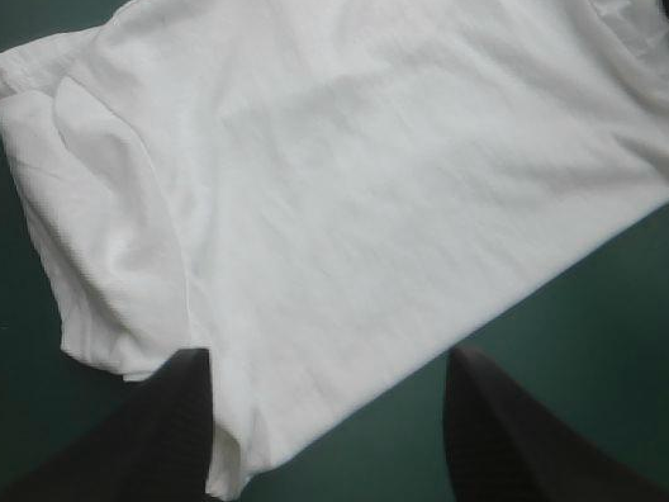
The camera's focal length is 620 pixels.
For the log: distance between the surface at 437,407 and the surface at 190,199? Round it.
19 centimetres
What's the length of the vector from the surface at 433,347 to the surface at 403,449? Round it.
6 centimetres
If I'm looking through this camera, how far away is the surface at 179,413? Round it.
10 centimetres
Can you measure the surface at 469,477 to the surface at 179,413? Round it.
5 centimetres
how much behind the surface at 469,477 is the surface at 190,199
Round it.
25 centimetres
What's the camera depth reading for the surface at 450,225? Round it.
40 centimetres
